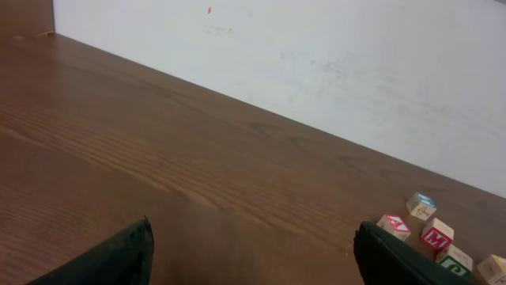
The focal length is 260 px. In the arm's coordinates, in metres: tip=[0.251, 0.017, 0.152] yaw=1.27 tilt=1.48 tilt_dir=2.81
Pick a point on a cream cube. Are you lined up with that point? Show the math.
Cream cube: at (421, 205)
Spot straight below the gripper: below the image
Gap right in the image ≈ 0.341 m
Gap up in the image ≈ 0.247 m
Image right, in the arm's axes = (cos(yaw), sin(yaw)) = (cos(1.27), sin(1.27)) = (0.296, 0.955)
Image up, in the arm's axes = (-sin(yaw), cos(yaw)) = (-0.955, 0.296)
Move = gap right × image right + gap up × image up = 0.341 × (0.296, 0.955) + 0.247 × (-0.955, 0.296) = (-0.135, 0.399) m
New position = tip + move = (0.251, 0.017) + (-0.135, 0.399) = (0.116, 0.416) m
Length of the move = √((-0.135)² + 0.399²) = 0.421 m
Lined up (within 0.02 m)? 0.421 ≥ 0.02, so no
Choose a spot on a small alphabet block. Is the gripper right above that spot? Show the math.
Small alphabet block: at (392, 224)
Spot straight below the gripper: below the image
Gap right in the image ≈ 0.247 m
Gap up in the image ≈ 0.179 m
Image right, in the arm's axes = (cos(yaw), sin(yaw)) = (cos(1.27), sin(1.27)) = (0.296, 0.955)
Image up, in the arm's axes = (-sin(yaw), cos(yaw)) = (-0.955, 0.296)
Move = gap right × image right + gap up × image up = 0.247 × (0.296, 0.955) + 0.179 × (-0.955, 0.296) = (-0.098, 0.289) m
New position = tip + move = (0.251, 0.017) + (-0.098, 0.289) = (0.153, 0.306) m
Length of the move = √((-0.098)² + 0.289²) = 0.305 m
Lined up (within 0.02 m)? 0.305 ≥ 0.02, so no
